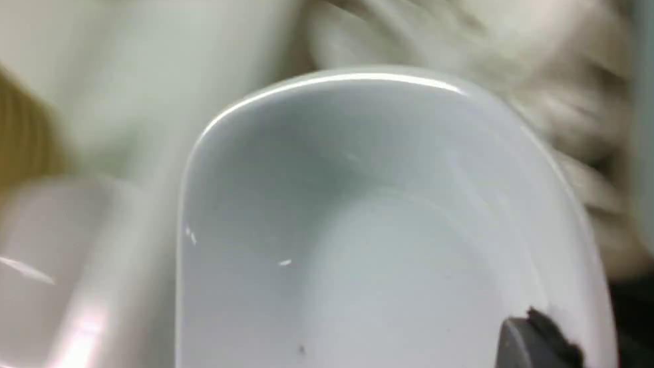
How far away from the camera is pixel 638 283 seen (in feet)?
1.039

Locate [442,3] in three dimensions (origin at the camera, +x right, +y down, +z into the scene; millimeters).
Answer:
(70, -109, 370)

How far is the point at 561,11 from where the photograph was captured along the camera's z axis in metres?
0.329

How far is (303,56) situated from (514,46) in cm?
13.3

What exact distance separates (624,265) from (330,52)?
0.693 ft

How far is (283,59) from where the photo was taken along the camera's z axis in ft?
1.279

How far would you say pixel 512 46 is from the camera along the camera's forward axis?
0.335 metres

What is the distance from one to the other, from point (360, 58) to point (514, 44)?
0.091m

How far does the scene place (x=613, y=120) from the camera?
344mm

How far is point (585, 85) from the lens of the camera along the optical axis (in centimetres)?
34.0

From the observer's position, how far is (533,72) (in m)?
0.335

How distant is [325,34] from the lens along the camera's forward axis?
39.4cm

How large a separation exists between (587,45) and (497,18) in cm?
5.1

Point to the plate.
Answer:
[371, 253]

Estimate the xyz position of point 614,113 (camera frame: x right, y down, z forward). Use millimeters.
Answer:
(163, -40, 344)
